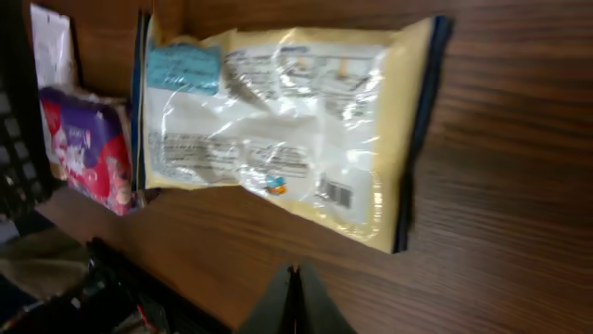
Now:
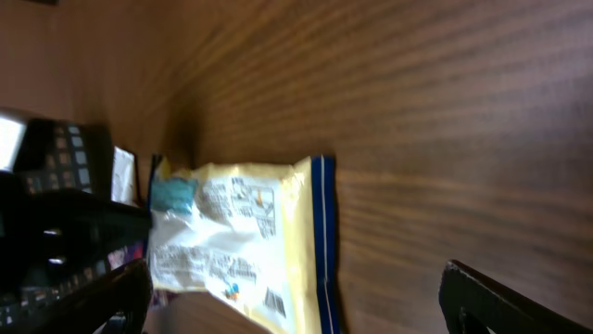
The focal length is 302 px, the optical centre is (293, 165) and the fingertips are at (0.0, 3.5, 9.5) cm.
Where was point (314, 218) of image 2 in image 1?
[420, 97]
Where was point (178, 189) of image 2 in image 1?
[194, 59]
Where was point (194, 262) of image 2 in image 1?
[218, 153]
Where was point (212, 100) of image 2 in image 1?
out of view
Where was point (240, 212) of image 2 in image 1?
[290, 92]
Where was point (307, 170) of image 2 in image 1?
[421, 35]
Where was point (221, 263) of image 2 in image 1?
[263, 153]
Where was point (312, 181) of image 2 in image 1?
[429, 50]
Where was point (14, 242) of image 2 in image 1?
out of view
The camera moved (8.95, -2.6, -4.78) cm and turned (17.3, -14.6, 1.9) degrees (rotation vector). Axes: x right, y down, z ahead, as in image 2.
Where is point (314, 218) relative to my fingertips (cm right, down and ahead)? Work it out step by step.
Same point in image 1: (420, 97)
Lens distortion: small
Corrected for the turn = (420, 97) rotated by (-17.3, 14.6, -1.9) degrees = (518, 180)
Disparity in x = 518 - 314 = 204 px
Pixels from centre = 518 - 293 = 225 px
Depth = (focal length * move right - pixels from centre * move ahead) / disparity = (302 * 8.95 - 225 * (-4.78)) / 204 = (2702.9 - (-1075.5)) / 204 = 3778.4 / 204 = 18.5 cm
Right of the camera = (x - centre x) * depth / focal length = (314 - 293) * 18.5 / 302 = 1.3 cm
Down from the camera = (y - centre y) * depth / focal length = (218 - 165) * 18.5 / 302 = 3.2 cm
Offset = (right, down, depth) - fingertips = (1.3, 3.2, 18.5) - (0.0, 3.5, 9.5) = (1.3, -0.3, 9.0) cm
Between the fingers? no
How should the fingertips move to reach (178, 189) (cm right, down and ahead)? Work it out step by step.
Same point in image 1: (194, 59)
Lens distortion: small
Corrected for the turn = (194, 59) rotated by (-17.3, 14.6, -1.9) degrees = (276, 159)
Disparity in x = 276 - 178 = 98 px
Pixels from centre = 276 - 293 = -17 px
Depth = (focal length * move right - pixels from centre * move ahead) / disparity = (302 * 8.95 - (-17) * (-4.78)) / 98 = (2702.9 - 81.26) / 98 = 2621.64 / 98 = 26.8 cm
Right of the camera = (x - centre x) * depth / focal length = (178 - 293) * 26.8 / 302 = -10.2 cm
Down from the camera = (y - centre y) * depth / focal length = (189 - 165) * 26.8 / 302 = 2.1 cm
Offset = (right, down, depth) - fingertips = (-10.2, 2.1, 26.8) - (0.0, 3.5, 9.5) = (-10.2, -1.4, 17.3) cm
Between the fingers? no
